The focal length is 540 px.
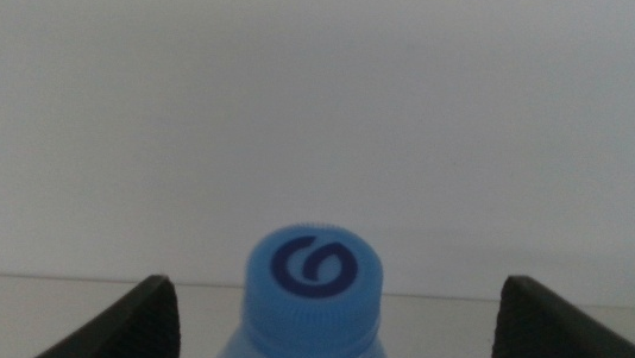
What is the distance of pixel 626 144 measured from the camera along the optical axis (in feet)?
0.937

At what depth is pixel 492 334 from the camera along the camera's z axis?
32.7 centimetres

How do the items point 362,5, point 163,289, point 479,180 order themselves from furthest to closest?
1. point 479,180
2. point 362,5
3. point 163,289

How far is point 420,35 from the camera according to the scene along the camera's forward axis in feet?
0.817

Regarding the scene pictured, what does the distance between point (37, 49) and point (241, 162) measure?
111 mm

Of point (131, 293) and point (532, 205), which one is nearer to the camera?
point (131, 293)

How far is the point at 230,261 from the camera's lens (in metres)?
0.337

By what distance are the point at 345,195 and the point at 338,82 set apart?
71 millimetres

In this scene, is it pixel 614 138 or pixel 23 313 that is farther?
pixel 23 313

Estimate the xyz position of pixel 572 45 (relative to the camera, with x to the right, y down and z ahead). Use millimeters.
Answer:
(119, -62, 253)

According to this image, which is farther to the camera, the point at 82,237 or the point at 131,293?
the point at 82,237

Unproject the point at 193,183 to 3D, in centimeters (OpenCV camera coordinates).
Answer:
(-6.9, 0.3, 29.8)

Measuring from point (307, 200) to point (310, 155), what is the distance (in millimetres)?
32

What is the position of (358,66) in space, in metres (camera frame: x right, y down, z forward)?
(0.020, -0.054, 0.257)

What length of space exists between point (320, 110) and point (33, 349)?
7.88 inches

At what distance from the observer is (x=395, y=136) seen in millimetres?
281

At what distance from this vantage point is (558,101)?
27.0cm

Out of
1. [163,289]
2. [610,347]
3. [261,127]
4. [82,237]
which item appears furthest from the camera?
[82,237]

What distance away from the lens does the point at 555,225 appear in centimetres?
32.0

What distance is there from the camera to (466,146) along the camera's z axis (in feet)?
0.937

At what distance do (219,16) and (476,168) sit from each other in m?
0.156

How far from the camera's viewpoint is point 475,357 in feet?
1.024

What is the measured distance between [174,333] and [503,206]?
239 mm
